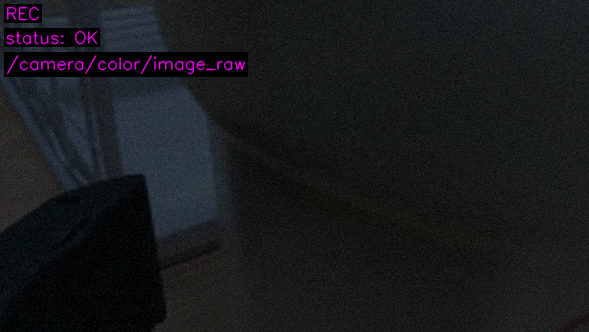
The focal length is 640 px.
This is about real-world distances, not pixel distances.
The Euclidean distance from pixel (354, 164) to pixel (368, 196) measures 4 millimeters.
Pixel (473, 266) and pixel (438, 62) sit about 24 millimeters from each other.
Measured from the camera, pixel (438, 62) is 53 millimeters away.
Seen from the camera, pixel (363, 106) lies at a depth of 57 millimeters.
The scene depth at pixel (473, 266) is 65 millimeters.
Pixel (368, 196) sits 63 millimeters from the camera.
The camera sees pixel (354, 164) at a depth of 61 millimeters.
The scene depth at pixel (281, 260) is 81 millimeters.
